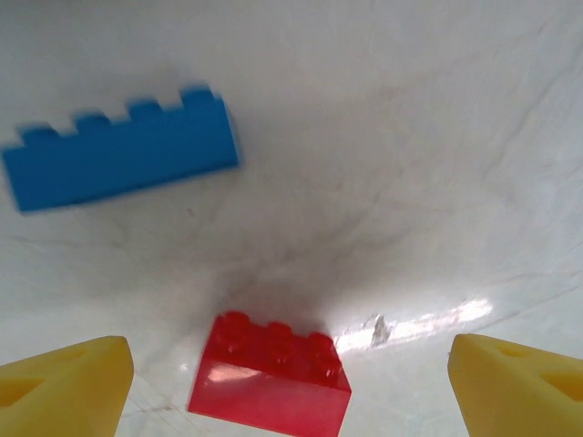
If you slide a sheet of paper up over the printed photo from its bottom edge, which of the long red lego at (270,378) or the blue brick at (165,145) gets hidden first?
The long red lego.

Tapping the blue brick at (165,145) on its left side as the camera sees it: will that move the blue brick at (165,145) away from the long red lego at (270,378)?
No.

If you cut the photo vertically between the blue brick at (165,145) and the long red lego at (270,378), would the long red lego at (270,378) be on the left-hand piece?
No.

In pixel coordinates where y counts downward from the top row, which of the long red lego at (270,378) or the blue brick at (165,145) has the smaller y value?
The blue brick.

